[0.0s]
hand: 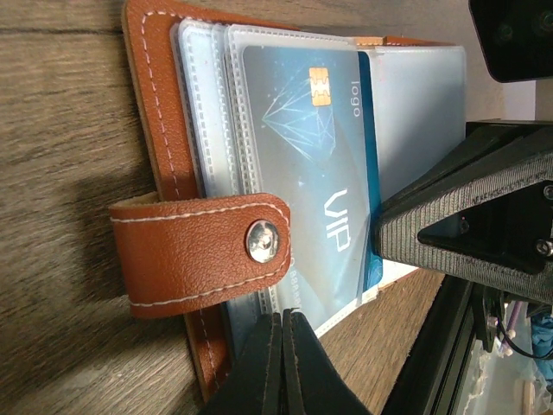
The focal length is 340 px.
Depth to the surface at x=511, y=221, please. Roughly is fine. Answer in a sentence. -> The camera's distance to the surface at x=511, y=221 comes out to 12 cm.
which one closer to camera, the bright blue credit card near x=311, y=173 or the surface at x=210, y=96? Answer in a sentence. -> Of the bright blue credit card near x=311, y=173 and the surface at x=210, y=96, the one in front from the camera's view is the surface at x=210, y=96.
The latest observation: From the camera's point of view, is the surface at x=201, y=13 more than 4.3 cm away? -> yes
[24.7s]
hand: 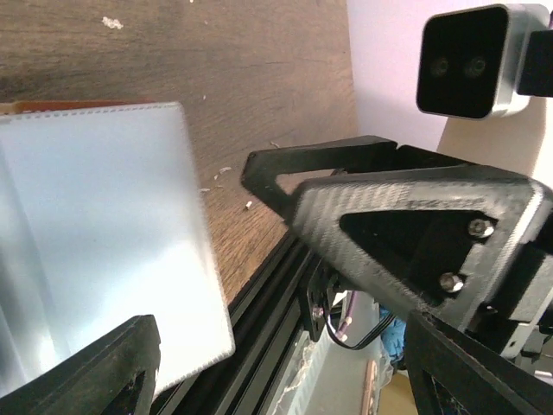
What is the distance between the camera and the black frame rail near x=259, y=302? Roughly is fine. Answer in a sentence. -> The black frame rail near x=259, y=302 lies at roughly 25 cm from the camera.
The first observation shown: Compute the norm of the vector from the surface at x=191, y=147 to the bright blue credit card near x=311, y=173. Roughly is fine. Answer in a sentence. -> Measured point to point, the surface at x=191, y=147 and the bright blue credit card near x=311, y=173 are 4 cm apart.
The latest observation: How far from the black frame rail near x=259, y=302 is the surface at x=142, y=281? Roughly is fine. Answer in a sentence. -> As the crow flies, the surface at x=142, y=281 to the black frame rail near x=259, y=302 is 14 cm.
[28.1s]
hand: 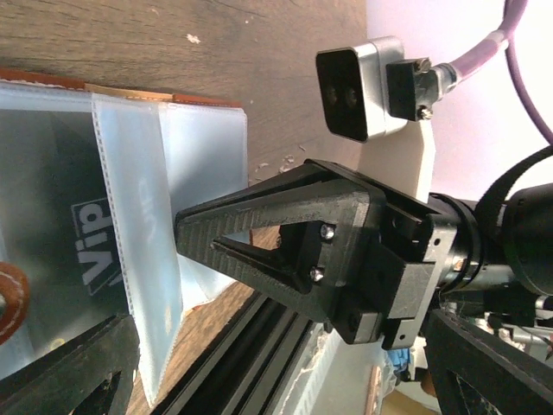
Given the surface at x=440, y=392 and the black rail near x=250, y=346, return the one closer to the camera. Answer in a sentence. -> Between the surface at x=440, y=392 and the black rail near x=250, y=346, the one closer to the camera is the surface at x=440, y=392.
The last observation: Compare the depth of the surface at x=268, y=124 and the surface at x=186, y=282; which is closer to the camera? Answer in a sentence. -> Out of the surface at x=268, y=124 and the surface at x=186, y=282, closest to the camera is the surface at x=186, y=282.
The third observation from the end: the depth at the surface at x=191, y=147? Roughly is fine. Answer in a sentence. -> Seen from the camera, the surface at x=191, y=147 lies at a depth of 8 cm.
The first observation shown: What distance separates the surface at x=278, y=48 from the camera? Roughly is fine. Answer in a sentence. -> The camera's distance to the surface at x=278, y=48 comes out to 9 cm.
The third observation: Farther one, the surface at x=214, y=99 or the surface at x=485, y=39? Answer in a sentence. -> For the surface at x=214, y=99 versus the surface at x=485, y=39, the deeper object is the surface at x=214, y=99.
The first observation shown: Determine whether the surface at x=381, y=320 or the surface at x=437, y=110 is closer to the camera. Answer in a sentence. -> Of the surface at x=437, y=110 and the surface at x=381, y=320, the one nearer the lens is the surface at x=437, y=110.
